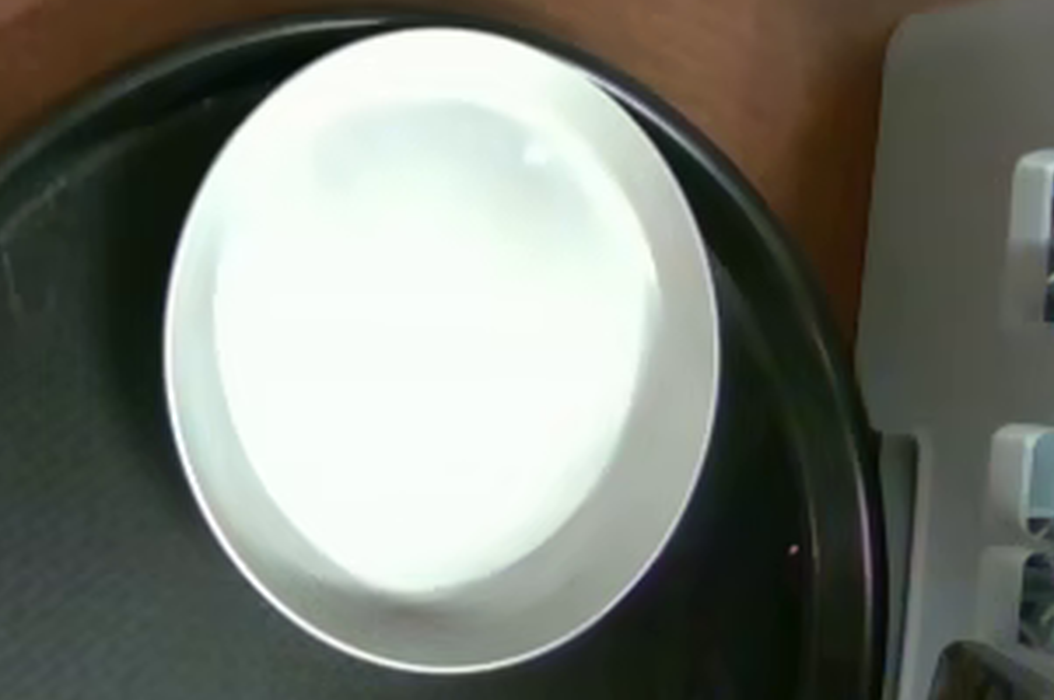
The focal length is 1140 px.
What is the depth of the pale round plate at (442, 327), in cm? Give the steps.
True size ≈ 18.9 cm
Edge pixels: (441, 29), (441, 670)
Size in pixels = 670 − 29 = 641 px
Distance from the camera = focal length × true size ÷ size in pixels = 1140 × 18.9 ÷ 641 = 33.6 cm
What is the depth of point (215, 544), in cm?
31.7
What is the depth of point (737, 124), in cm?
42.1
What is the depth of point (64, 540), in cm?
29.7
